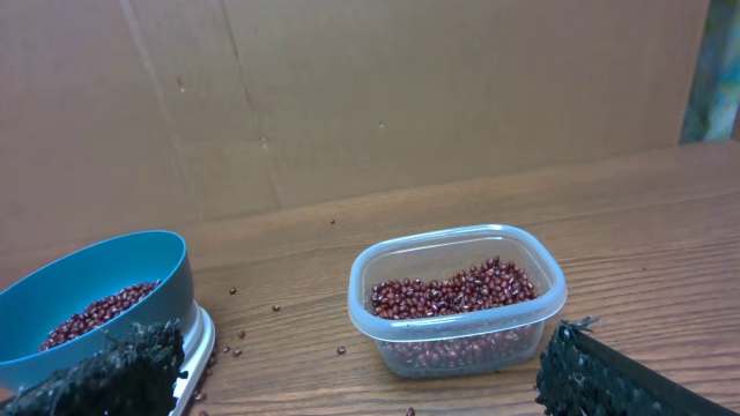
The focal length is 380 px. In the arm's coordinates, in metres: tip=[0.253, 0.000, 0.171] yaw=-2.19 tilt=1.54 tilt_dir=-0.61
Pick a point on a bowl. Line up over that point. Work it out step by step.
Bowl: pixel (497, 334)
Where the gripper would land: below the image
Error right in the image ≈ 0.068 m
Error up in the image ≈ 0.123 m
Image right, in the arm's axes = (cos(yaw), sin(yaw)) = (cos(-2.19), sin(-2.19)) = (-0.580, -0.814)
Image up, in the arm's axes = (-sin(yaw), cos(yaw)) = (0.814, -0.580)
Move = error right × image right + error up × image up = 0.068 × (-0.580, -0.814) + 0.123 × (0.814, -0.580) = (0.061, -0.127) m
New position = tip + move = (0.253, 0.000) + (0.061, -0.127) = (0.314, -0.127) m
Length of the move = √(0.061² + (-0.127)²) = 0.141 m
Lined up before the move (within 0.02 m)? 0.141 ≥ 0.02, so no
